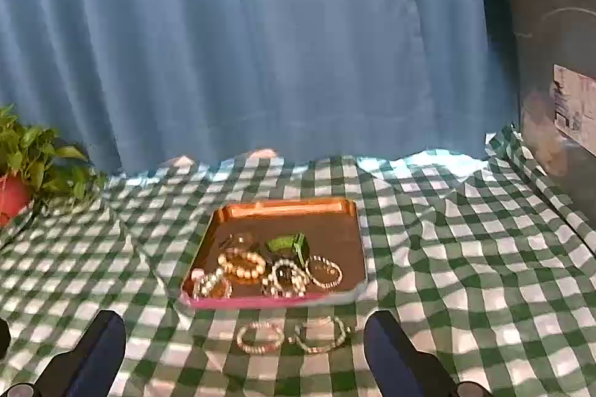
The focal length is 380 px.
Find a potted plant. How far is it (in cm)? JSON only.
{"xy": [0, 164], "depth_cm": 75.8}
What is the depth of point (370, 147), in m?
0.733
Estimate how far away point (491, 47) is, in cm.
58.2
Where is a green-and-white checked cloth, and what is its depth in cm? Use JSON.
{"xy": [497, 280], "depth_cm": 39.8}
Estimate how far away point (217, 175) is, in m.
0.864
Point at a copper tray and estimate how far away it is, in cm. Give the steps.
Pixel: (330, 222)
Edge pixels: (194, 258), (362, 248)
Size in the image = √((362 − 194)² + (258 − 248)²) = 168 px
True size ≈ 25.4 cm
Distance = focal length × true size / size in the image = 380 × 25.4 / 168 = 57.5 cm
